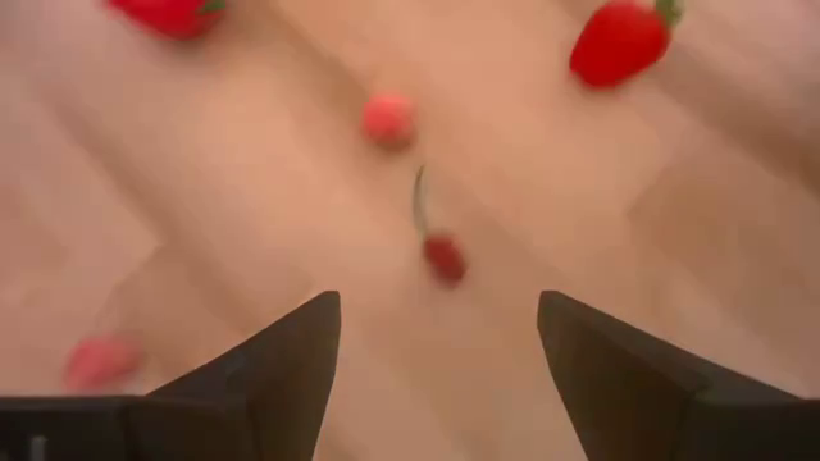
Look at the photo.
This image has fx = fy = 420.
For someone facing the camera, would it be right to tell them the red strawberry at 620,41 is on their left compared to the thin stem at 419,202?
(A) yes
(B) no
A
If the red strawberry at 620,41 slid steadily leftward across the picture while the thin stem at 419,202 stayed put, would their side-to-side gap shrink at first?
(A) yes
(B) no
A
